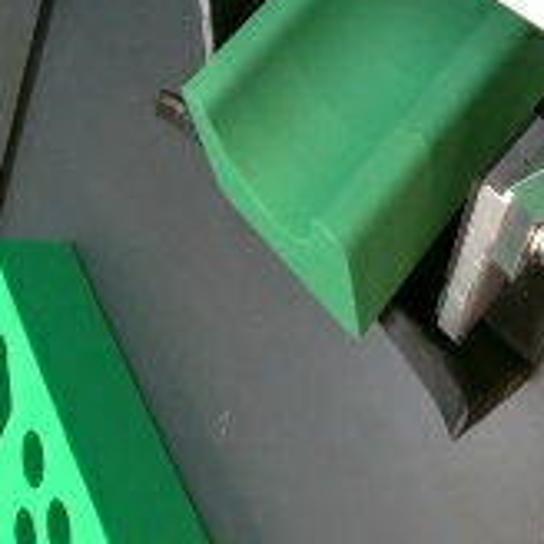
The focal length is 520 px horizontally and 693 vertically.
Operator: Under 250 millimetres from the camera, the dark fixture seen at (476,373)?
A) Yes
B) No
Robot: A
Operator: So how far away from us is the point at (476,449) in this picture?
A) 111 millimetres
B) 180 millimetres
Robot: B
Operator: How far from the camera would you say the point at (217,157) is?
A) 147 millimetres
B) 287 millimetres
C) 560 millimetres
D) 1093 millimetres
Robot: A
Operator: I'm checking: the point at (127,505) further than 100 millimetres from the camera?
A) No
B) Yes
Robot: B
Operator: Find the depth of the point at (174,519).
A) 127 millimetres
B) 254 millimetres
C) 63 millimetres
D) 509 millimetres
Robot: B
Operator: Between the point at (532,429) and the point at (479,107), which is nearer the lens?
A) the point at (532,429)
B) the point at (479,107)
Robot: B
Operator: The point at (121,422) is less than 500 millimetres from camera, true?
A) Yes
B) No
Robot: A
